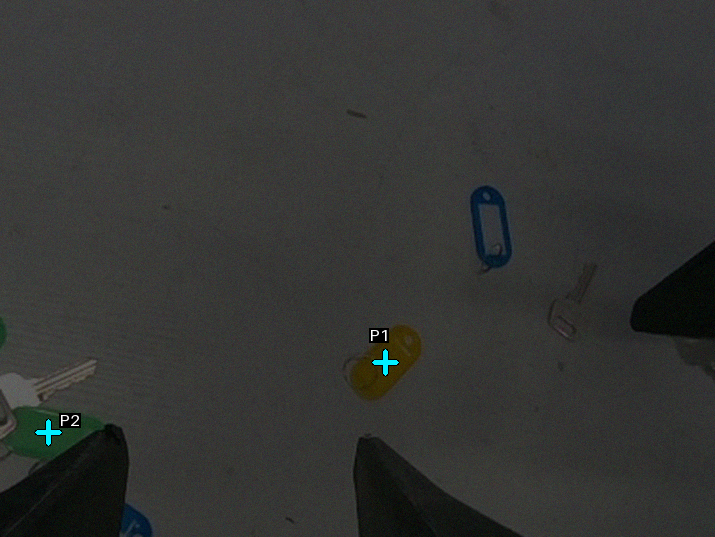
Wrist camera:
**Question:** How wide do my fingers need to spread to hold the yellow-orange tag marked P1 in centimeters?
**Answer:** Roughly 2.3 cm.

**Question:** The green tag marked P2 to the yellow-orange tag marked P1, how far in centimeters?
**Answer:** ~17.3 cm

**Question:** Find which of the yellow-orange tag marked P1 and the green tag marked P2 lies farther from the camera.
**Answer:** The yellow-orange tag is farther.

